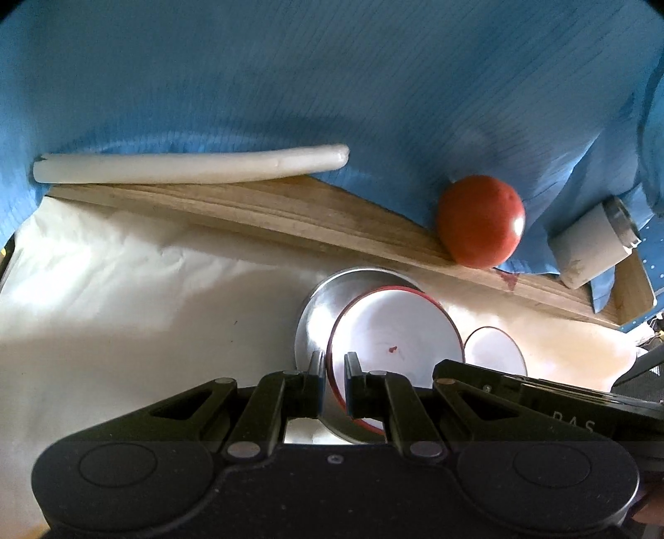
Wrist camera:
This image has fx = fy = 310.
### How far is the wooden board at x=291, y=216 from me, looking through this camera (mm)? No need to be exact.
Approximately 202 mm.

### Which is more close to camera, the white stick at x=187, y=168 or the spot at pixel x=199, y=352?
The white stick at x=187, y=168, it seems.

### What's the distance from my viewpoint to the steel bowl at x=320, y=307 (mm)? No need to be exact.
185 mm from the camera.

